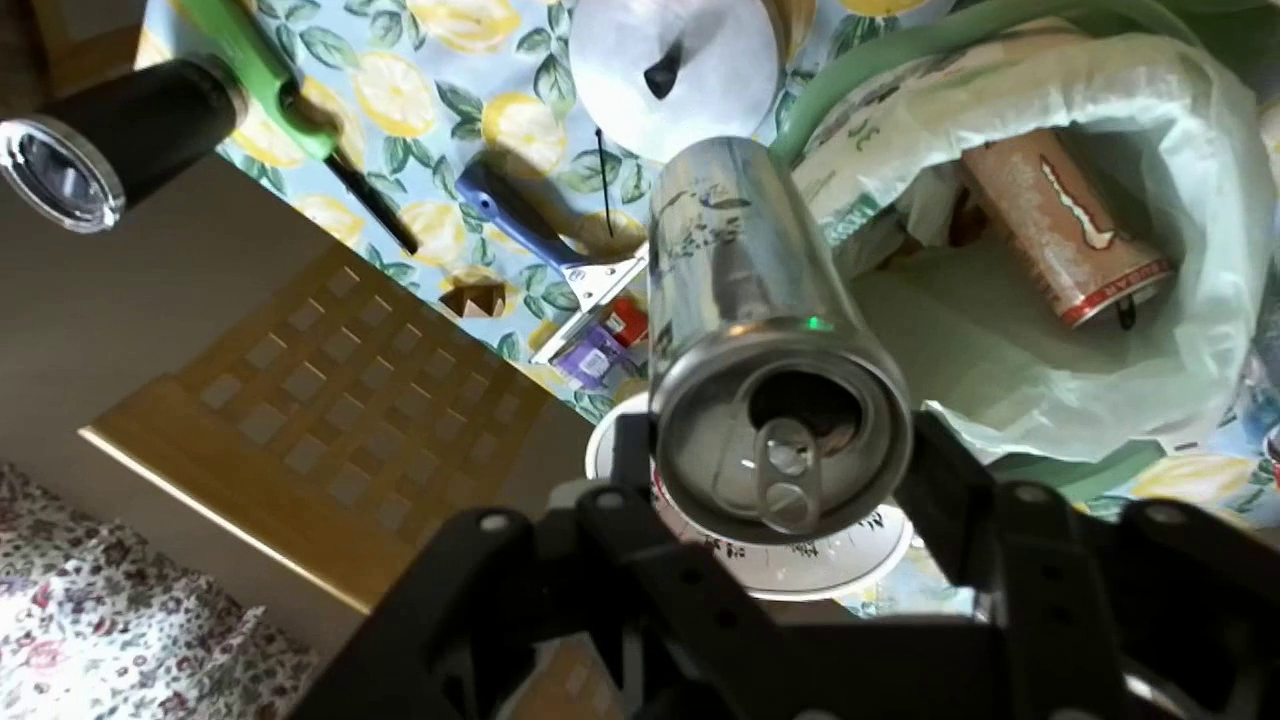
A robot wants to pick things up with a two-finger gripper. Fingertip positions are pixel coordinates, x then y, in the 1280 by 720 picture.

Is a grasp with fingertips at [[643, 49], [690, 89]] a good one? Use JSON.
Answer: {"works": true}

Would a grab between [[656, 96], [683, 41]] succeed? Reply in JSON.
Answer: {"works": true}

